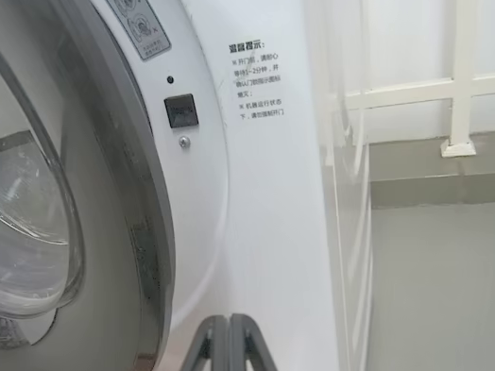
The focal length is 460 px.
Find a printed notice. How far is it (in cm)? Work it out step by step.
Location: (253, 59)
Opposite edges: (253, 39), (259, 119)
Apparent size = sqrt((259 - 253)^2 + (119 - 39)^2) = 80 px
True size: about 4.8 cm
Distance = focal length * true size / apparent size = 460 * 4.8 / 80 = 27.6 cm
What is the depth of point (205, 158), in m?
0.352
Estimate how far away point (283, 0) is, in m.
0.264
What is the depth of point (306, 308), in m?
0.377
